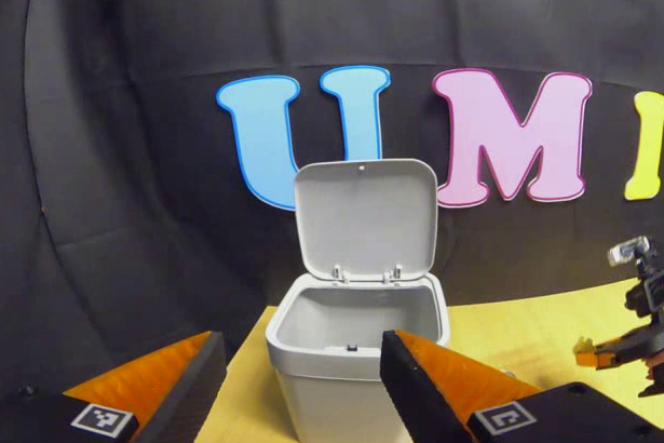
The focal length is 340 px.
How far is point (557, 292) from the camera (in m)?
0.702
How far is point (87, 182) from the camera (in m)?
0.647
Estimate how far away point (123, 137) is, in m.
0.687
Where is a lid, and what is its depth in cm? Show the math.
Position in the image: (363, 200)
Opposite edges: (297, 219), (436, 219)
Apparent size = 436 − 297 = 139 px
Real size ≈ 19.7 cm
Distance = focal length × real size ÷ apparent size = 340 × 19.7 ÷ 139 = 48.2 cm
